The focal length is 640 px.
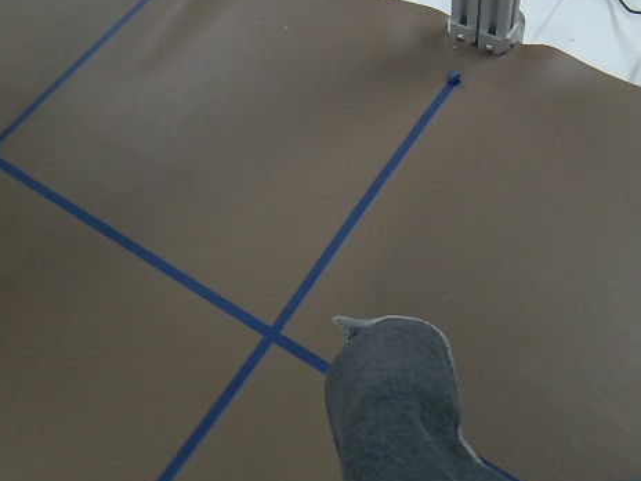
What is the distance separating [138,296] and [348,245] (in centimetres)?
20.0

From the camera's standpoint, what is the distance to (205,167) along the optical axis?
653 mm

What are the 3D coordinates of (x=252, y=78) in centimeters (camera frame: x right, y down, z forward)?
(-7.4, -17.7, 69.8)

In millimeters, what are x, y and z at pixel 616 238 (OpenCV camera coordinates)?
(256, -2, 543)

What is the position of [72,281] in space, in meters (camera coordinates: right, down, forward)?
(-0.237, 0.039, 0.617)

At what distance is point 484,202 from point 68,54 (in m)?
0.516

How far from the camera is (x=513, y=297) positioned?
21.04 inches

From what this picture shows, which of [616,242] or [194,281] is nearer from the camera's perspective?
[616,242]

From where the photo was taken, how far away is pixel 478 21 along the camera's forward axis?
64.1 centimetres

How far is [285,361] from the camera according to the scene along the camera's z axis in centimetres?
54.3

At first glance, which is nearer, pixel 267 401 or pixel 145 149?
pixel 267 401

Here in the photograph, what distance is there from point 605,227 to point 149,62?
1.696 ft

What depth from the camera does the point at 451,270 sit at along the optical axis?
1.824 feet

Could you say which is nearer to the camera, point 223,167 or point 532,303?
point 532,303

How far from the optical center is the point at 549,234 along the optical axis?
555 millimetres

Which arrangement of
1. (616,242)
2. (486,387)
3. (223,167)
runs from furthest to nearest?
1. (223,167)
2. (616,242)
3. (486,387)

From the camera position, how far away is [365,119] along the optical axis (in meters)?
0.646

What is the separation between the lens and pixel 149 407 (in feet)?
1.788

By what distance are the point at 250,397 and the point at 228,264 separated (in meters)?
0.128

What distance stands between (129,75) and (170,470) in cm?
44.0

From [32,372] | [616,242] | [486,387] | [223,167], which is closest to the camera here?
[486,387]

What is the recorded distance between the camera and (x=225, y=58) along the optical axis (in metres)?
0.717

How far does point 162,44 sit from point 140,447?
0.452m
